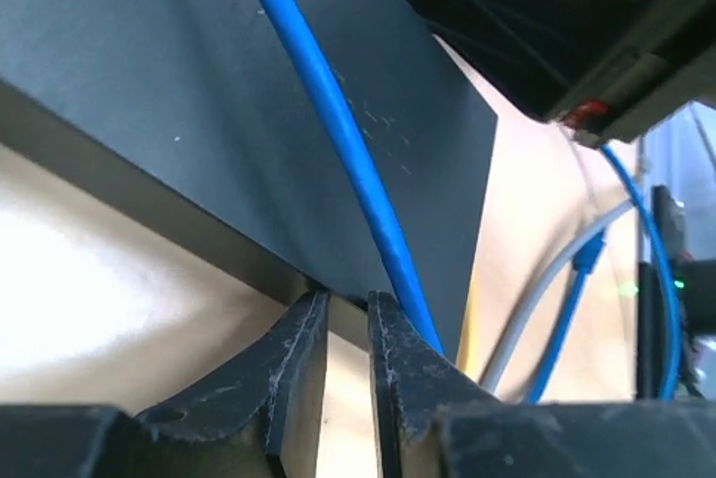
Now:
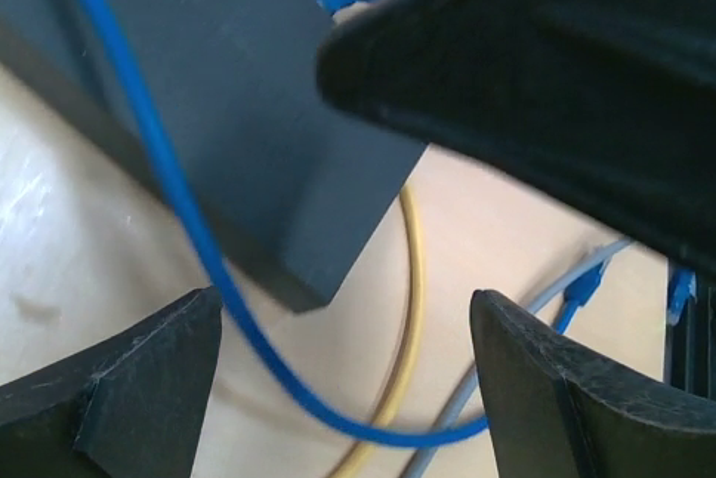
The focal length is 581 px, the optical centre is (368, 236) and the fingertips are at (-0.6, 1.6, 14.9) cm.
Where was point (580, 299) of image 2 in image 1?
[588, 267]
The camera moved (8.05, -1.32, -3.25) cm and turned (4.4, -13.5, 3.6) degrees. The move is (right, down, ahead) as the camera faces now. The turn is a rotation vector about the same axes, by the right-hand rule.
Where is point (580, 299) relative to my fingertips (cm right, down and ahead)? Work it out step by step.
Match in image 1: (588, 267)
Lens distortion: small
Corrected for the turn = (588, 267) rotated by (-4.4, 13.5, -3.6) degrees = (769, 299)
Disparity in x = 769 - 580 = 189 px
Pixels from centre = 769 - 368 = 401 px
Depth = (focal length · move right - pixels from centre · move ahead) / disparity = (581 · 8.05 - 401 · (-3.25)) / 189 = (4677.05 - (-1303.25)) / 189 = 5980.3 / 189 = 31.6 cm
Right of the camera = (x - centre x) · depth / focal length = (580 - 368) · 31.6 / 581 = 11.5 cm
Down from the camera = (y - centre y) · depth / focal length = (299 - 236) · 31.6 / 581 = 3.4 cm
From the fingertips = (right, down, depth) - fingertips = (11.5, 3.4, 31.6) - (-0.6, 1.6, 14.9) = (12.1, 1.8, 16.7) cm
If I closed now, would that point be between the fingertips? no
